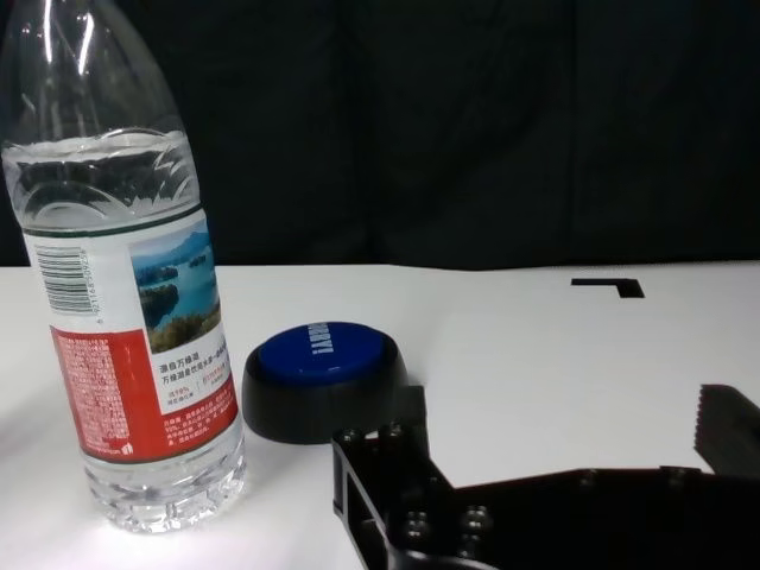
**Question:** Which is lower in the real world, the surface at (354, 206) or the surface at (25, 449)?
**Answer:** the surface at (25, 449)

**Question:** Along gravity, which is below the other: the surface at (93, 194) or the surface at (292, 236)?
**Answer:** the surface at (292, 236)

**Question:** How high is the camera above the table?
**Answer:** 178 millimeters

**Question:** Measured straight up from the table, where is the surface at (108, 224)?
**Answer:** 129 millimeters

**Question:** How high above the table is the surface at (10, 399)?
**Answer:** 0 millimeters

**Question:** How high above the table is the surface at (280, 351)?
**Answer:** 35 millimeters

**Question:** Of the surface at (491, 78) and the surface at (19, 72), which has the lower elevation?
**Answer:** the surface at (491, 78)

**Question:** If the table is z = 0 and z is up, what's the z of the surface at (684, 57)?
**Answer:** 154 millimeters

